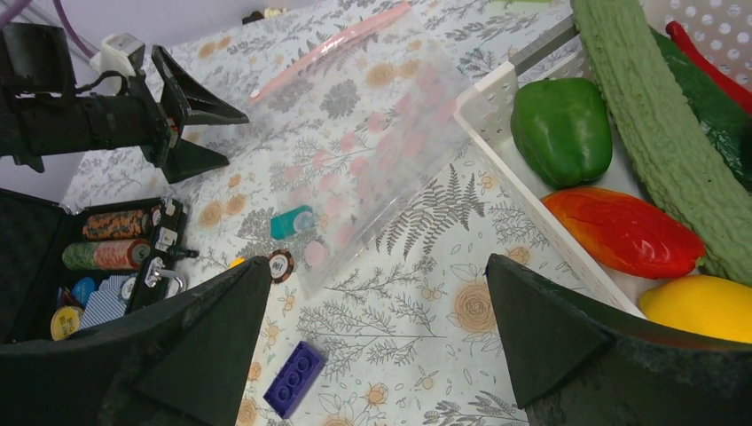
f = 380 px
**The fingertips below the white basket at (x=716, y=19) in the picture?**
Yes.

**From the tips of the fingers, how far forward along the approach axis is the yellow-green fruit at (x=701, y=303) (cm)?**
Around 2.4 centimetres to go.

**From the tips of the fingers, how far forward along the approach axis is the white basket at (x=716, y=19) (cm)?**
Around 21.9 centimetres to go.

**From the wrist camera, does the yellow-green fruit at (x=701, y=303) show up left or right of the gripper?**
Right, I think.

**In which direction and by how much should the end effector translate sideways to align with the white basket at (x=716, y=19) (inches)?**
Roughly 10.1 inches to the right for the white basket at (x=716, y=19).

